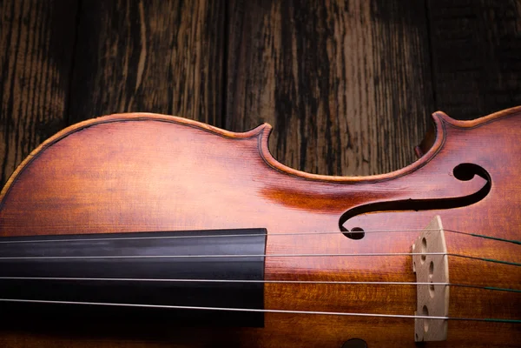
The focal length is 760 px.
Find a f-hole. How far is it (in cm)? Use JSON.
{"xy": [420, 204], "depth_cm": 32.0}
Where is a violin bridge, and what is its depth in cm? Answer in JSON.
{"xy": [431, 274], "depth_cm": 28.8}
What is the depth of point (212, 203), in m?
0.33
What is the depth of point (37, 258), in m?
0.31
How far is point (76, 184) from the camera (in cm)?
34.1
